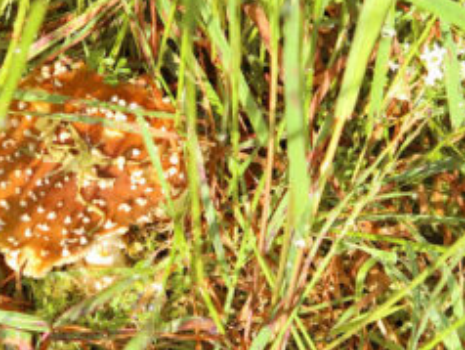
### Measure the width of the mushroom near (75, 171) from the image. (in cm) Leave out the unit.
8.8

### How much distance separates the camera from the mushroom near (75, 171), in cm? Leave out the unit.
37.3

